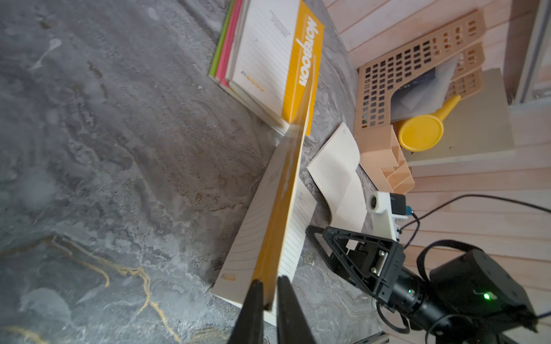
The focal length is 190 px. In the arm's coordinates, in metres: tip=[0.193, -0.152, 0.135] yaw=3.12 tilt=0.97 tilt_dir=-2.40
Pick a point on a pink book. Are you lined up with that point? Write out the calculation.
Pink book: pixel (226, 49)
Where the gripper would land, going straight down: (173, 247)
Gap right in the picture ≈ 0.039 m
Gap up in the picture ≈ 0.205 m
Picture right, in the arm's axes = (cos(yaw), sin(yaw)) = (cos(3.12), sin(3.12)) = (-1.000, 0.022)
Picture up, in the arm's axes = (-sin(yaw), cos(yaw)) = (-0.022, -1.000)
Move = gap right × picture right + gap up × picture up = 0.039 × (-1.000, 0.022) + 0.205 × (-0.022, -1.000) = (-0.044, -0.204) m
Target = tip + move = (0.193, -0.152) + (-0.044, -0.204) = (0.149, -0.356) m
Distance to move = √((-0.044)² + (-0.204)²) = 0.209 m
Lined up (within 0.02 m)? 0.209 ≥ 0.02, so no
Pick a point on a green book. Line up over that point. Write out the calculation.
Green book: pixel (226, 23)
Where the gripper would land, going straight down: (173, 247)
Gap right in the picture ≈ 0.043 m
Gap up in the picture ≈ 0.246 m
Picture right, in the arm's axes = (cos(yaw), sin(yaw)) = (cos(3.12), sin(3.12)) = (-1.000, 0.022)
Picture up, in the arm's axes = (-sin(yaw), cos(yaw)) = (-0.022, -1.000)
Move = gap right × picture right + gap up × picture up = 0.043 × (-1.000, 0.022) + 0.246 × (-0.022, -1.000) = (-0.048, -0.245) m
Target = tip + move = (0.193, -0.152) + (-0.048, -0.245) = (0.145, -0.397) m
Distance to move = √((-0.048)² + (-0.245)²) = 0.250 m
Lined up before the move (within 0.02 m)? 0.250 ≥ 0.02, so no
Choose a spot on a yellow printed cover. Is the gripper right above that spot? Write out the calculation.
Yellow printed cover: pixel (308, 31)
Where the gripper would land, going straight down: (173, 247)
Gap right in the picture ≈ 0.167 m
Gap up in the picture ≈ 0.293 m
Picture right, in the arm's axes = (cos(yaw), sin(yaw)) = (cos(3.12), sin(3.12)) = (-1.000, 0.022)
Picture up, in the arm's axes = (-sin(yaw), cos(yaw)) = (-0.022, -1.000)
Move = gap right × picture right + gap up × picture up = 0.167 × (-1.000, 0.022) + 0.293 × (-0.022, -1.000) = (-0.173, -0.289) m
Target = tip + move = (0.193, -0.152) + (-0.173, -0.289) = (0.020, -0.441) m
Distance to move = √((-0.173)² + (-0.289)²) = 0.337 m
Lined up (within 0.02 m)? 0.337 ≥ 0.02, so no
